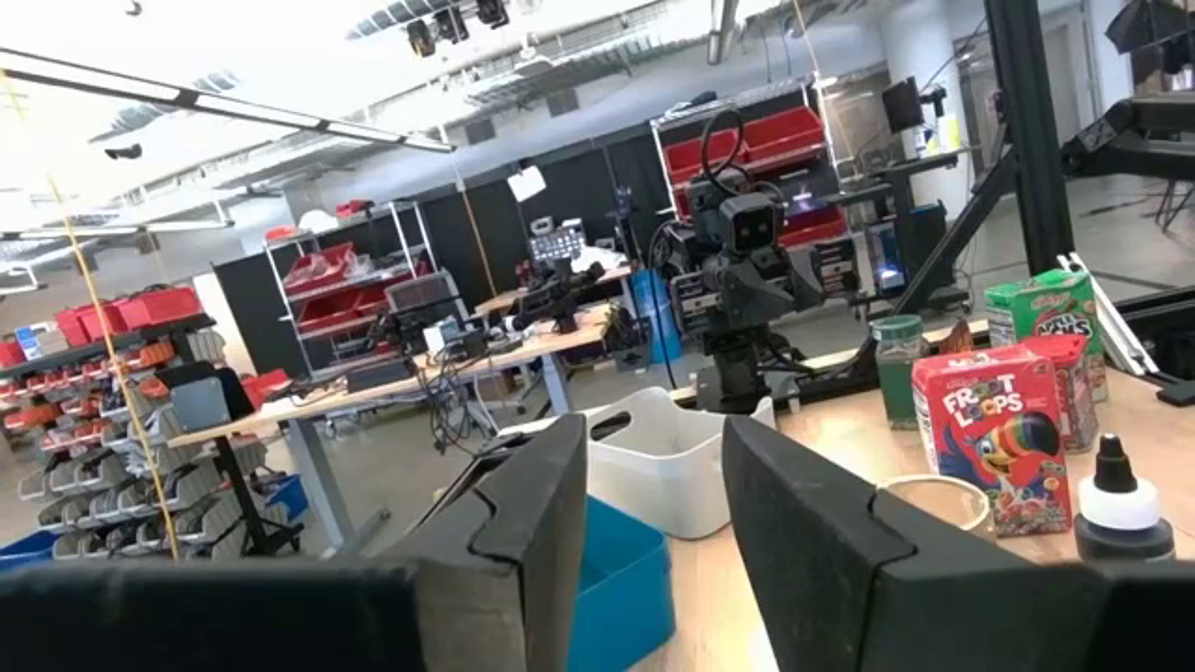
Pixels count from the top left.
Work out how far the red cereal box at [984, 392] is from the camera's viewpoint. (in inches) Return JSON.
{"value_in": 15.7}
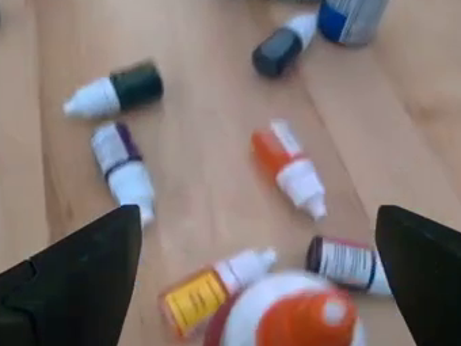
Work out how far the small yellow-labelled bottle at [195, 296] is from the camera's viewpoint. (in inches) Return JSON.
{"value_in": 6.3}
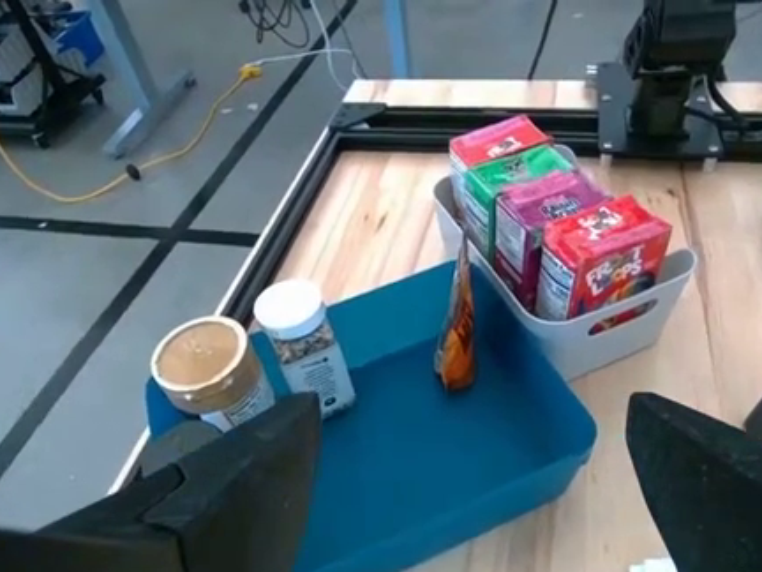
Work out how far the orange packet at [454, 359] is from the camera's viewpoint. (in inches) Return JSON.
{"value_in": 16.5}
